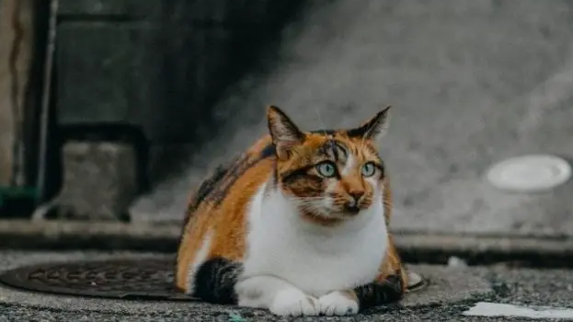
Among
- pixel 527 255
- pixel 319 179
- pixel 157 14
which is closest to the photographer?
pixel 319 179

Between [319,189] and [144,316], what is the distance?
82 centimetres

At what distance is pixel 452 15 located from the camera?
30.6 ft

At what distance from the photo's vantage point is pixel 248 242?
5.05 m

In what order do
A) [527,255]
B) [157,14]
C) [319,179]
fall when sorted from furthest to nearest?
[157,14]
[527,255]
[319,179]

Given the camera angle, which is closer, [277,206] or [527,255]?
[277,206]

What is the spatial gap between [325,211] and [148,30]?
3869mm

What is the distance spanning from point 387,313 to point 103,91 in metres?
3.87

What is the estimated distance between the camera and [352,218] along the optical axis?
4.92 m

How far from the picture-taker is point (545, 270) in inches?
271

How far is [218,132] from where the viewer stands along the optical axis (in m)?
8.73

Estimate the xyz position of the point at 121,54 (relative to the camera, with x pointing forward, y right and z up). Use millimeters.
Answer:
(8429, -1039, 670)

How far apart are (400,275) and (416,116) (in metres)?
3.27

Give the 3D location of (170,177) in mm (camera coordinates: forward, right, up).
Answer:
(8509, -741, -103)

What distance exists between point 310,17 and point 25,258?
3.23 metres

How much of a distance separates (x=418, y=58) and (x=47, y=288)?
399cm

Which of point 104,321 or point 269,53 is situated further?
point 269,53

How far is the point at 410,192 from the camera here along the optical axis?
784 centimetres

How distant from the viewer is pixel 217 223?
532 cm

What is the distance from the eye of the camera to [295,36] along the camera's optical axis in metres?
9.49

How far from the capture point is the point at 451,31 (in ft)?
30.1

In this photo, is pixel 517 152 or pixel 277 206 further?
pixel 517 152

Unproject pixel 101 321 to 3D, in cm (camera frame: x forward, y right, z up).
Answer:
(488, -68, -59)
